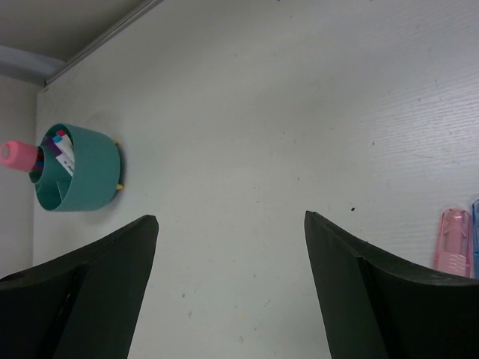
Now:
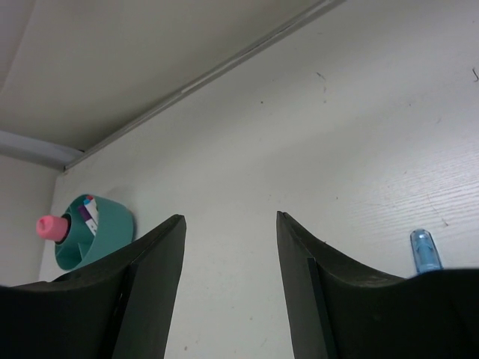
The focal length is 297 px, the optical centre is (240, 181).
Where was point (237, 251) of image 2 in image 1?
[240, 199]
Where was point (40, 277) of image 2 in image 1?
[35, 204]
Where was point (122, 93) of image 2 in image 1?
out of view
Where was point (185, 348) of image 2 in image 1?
[183, 295]
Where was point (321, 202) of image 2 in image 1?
[351, 147]
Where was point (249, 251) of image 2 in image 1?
[255, 201]
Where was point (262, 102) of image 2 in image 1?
out of view
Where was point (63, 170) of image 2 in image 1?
[44, 85]
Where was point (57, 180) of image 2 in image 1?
[38, 97]
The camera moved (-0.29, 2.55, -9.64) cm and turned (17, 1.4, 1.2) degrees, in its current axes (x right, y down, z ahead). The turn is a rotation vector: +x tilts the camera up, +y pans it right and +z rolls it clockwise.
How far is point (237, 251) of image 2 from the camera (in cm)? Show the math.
Same point in image 1: (240, 199)
Lens distortion: small
Without the rotation = (240, 199) rotated by (-17, -1.4, -1.2) degrees = (234, 292)
Shift in y = 292 - 251 = 41 px
Pixels from centre = 292 - 181 = 111 px
Depth = (focal length · move down - pixels from centre · move ahead) / shift = (297 · 2.55 - 111 · (-9.64)) / 41 = (757.35 - (-1070.04)) / 41 = 1827.39 / 41 = 44.6 cm
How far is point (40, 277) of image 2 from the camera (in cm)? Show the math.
Same point in image 1: (35, 204)
Lens distortion: small
Without the rotation = (35, 204) rotated by (-17, -1.4, -1.2) degrees = (10, 304)
Shift in x = 10 - 40 = -30 px
Pixels from centre = 10 - 240 = -230 px
Depth = (focal length · move right - pixels from centre · move ahead) / shift = (297 · (-0.29) - (-230) · (-9.64)) / (-30) = (-86.13 - 2217.2) / (-30) = -2303.33 / (-30) = 76.8 cm
